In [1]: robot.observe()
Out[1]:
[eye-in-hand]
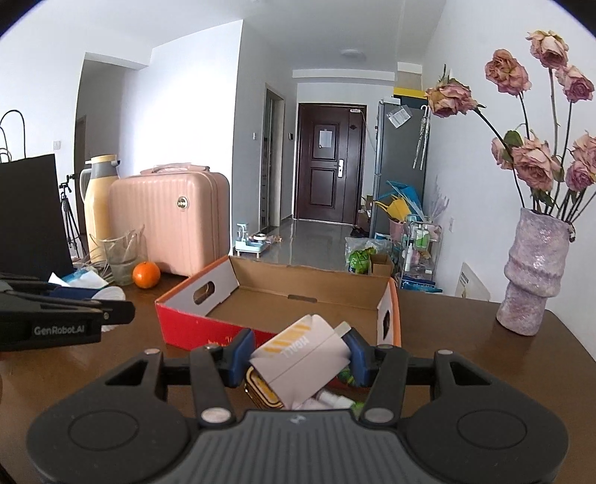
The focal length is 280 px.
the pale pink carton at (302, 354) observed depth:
0.1 metres.
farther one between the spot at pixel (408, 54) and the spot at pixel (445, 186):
The spot at pixel (408, 54).
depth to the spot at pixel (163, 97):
2.6 metres.
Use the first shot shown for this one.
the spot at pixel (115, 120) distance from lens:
2.8 metres.
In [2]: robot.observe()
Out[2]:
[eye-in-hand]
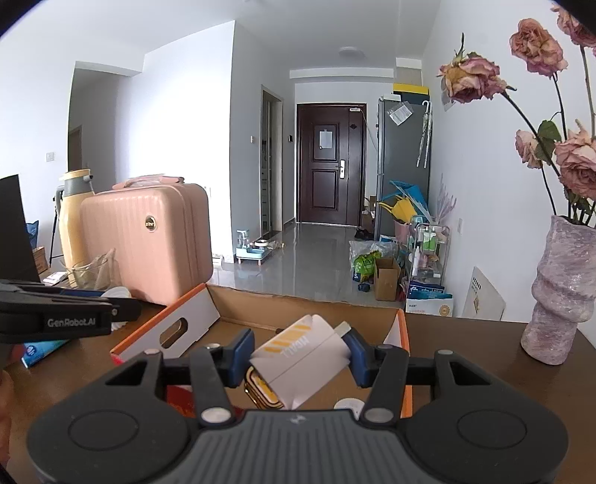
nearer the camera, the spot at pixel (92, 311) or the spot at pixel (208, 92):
The spot at pixel (92, 311).
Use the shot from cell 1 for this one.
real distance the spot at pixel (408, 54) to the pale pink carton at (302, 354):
3.8 metres.
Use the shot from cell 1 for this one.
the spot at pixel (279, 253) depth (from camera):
3.3 metres.
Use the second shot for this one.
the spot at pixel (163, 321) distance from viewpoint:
0.4 metres.
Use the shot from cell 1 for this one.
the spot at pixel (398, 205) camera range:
2.5 metres.
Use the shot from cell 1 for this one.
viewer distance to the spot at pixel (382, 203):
2.7 metres.
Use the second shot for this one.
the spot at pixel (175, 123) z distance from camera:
2.5 metres.
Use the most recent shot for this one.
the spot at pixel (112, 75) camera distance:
2.5 metres.
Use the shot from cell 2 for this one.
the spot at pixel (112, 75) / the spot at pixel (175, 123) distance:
1.7 metres.
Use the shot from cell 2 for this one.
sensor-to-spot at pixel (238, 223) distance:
3.0 metres.
